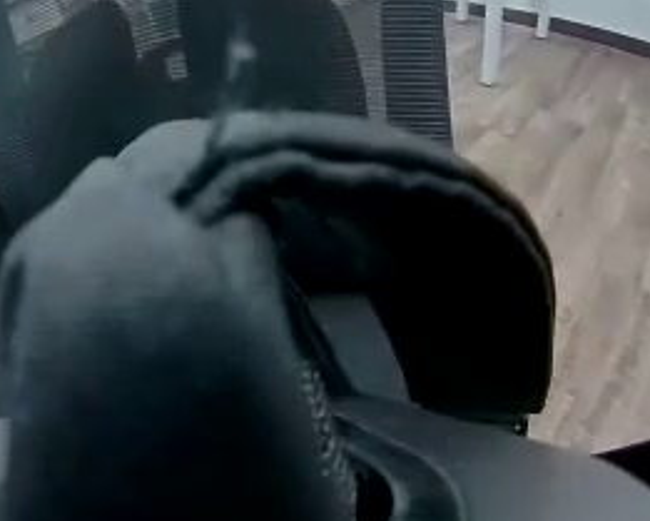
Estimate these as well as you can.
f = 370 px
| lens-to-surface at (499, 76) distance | 151.7 cm. |
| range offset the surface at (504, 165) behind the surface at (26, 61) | 90.1 cm. |
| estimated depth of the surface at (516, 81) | 148.1 cm. |
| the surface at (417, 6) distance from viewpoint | 22.2 cm. |
